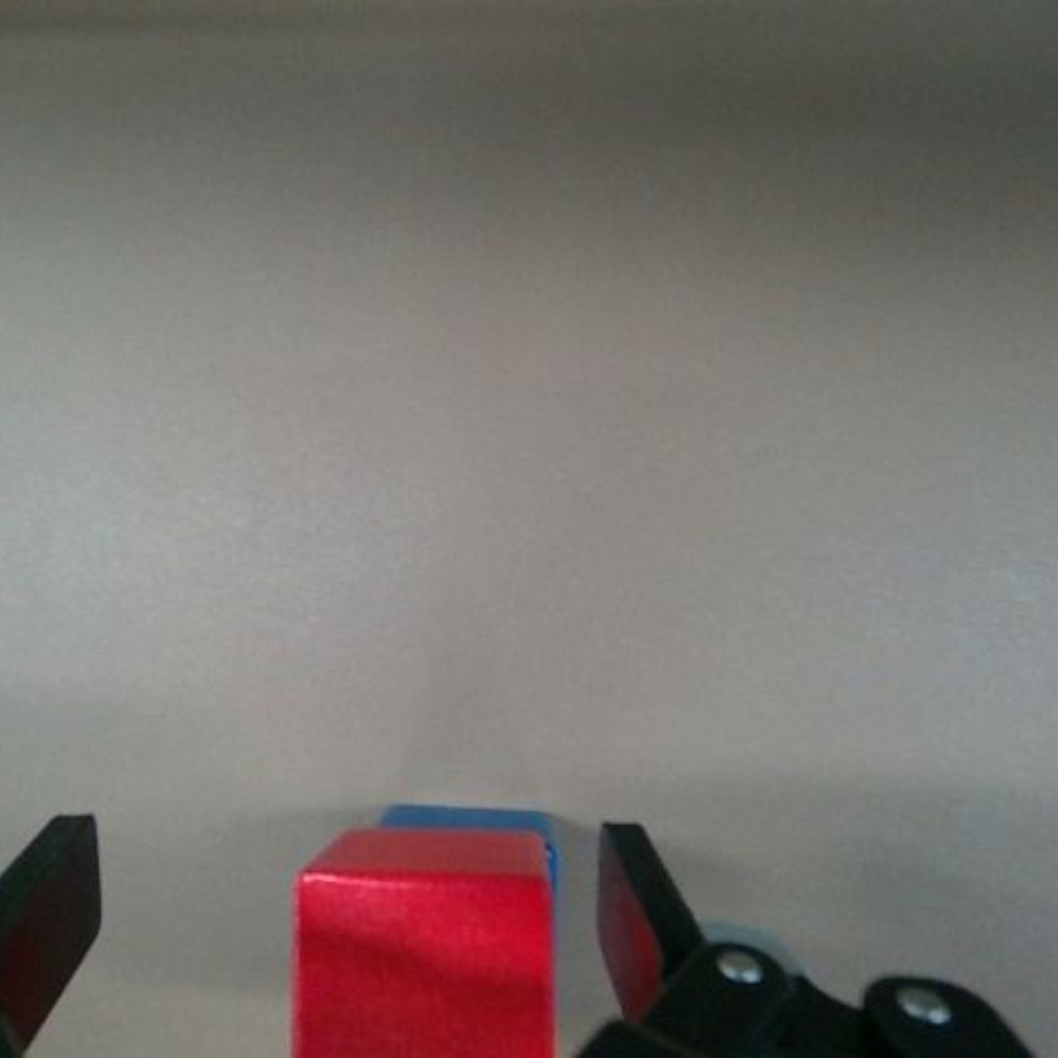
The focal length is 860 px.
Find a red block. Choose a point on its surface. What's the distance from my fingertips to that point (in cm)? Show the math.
Where the fingertips would meet: at (357, 843), depth ≈ 16.4 cm
Red block: at (424, 942), depth ≈ 17.6 cm
Ahead = object depth − fingertip depth = 17.6 − 16.4 = 1.2 cm
Right of the fingertips ≈ 1.3 cm
Down from the fingertips ≈ 2.5 cm
Distance = √(ahead² + right² + down²) = √(1.2² + 1.3² + 2.5²) = 3.1 cm
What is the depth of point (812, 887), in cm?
24.3
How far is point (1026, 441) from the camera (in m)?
0.25
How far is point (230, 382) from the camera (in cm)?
28.8
